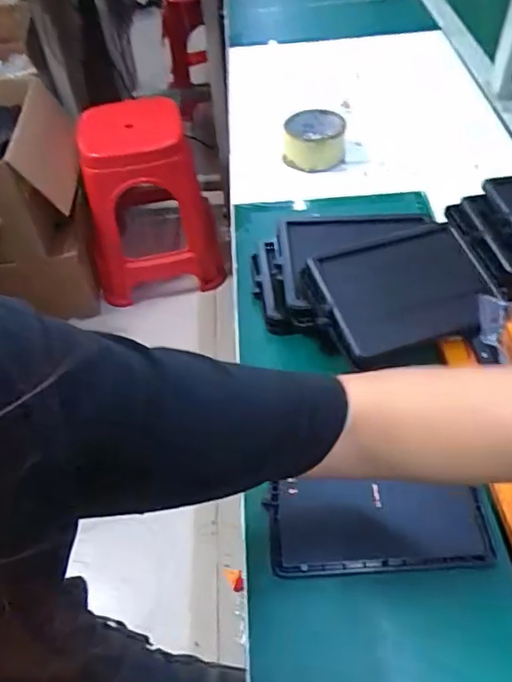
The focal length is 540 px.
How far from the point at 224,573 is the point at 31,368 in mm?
1019

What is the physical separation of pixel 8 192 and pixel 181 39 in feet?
4.330

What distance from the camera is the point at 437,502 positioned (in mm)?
416

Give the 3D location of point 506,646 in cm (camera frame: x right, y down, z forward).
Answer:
(16.8, 20.5, 36.4)

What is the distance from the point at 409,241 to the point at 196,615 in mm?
902

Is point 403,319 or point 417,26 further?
point 417,26

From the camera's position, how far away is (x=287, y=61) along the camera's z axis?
1.059 meters

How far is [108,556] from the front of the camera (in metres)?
1.164

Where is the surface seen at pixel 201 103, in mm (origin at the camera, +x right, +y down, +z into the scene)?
(-244, -1062, 2423)

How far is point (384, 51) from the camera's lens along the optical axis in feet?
3.257

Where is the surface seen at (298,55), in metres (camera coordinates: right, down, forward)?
(0.081, -0.550, 1.045)

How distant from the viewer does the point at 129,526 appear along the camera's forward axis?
3.939ft

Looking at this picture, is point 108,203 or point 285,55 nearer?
point 285,55

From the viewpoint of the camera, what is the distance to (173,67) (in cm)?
240.1

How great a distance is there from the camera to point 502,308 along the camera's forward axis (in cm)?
48.1

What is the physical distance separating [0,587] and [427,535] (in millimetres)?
393

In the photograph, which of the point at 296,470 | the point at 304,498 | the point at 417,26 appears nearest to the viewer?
the point at 296,470

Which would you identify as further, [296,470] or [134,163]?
[134,163]

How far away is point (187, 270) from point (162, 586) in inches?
34.11

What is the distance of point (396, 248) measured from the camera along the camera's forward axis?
521mm

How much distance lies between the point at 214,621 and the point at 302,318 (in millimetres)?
825

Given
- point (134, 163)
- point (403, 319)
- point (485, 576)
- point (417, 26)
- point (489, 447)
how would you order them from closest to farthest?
point (489, 447)
point (485, 576)
point (403, 319)
point (417, 26)
point (134, 163)

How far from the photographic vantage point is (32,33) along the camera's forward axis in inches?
55.83
